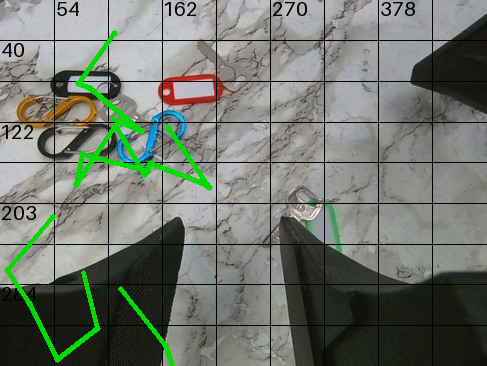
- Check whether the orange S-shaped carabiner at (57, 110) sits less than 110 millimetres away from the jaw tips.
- nope
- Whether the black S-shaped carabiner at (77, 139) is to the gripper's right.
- nope
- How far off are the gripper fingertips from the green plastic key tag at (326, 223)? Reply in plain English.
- Distance from the fingertips to the green plastic key tag at (326, 223): 94 millimetres.
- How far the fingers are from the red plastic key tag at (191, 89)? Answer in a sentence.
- Measured at the fingertips, my distance to the red plastic key tag at (191, 89) is 123 millimetres.
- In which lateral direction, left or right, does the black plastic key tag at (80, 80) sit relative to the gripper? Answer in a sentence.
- Measured against the claw, the black plastic key tag at (80, 80) lies left.
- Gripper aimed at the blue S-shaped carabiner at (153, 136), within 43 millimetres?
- nope
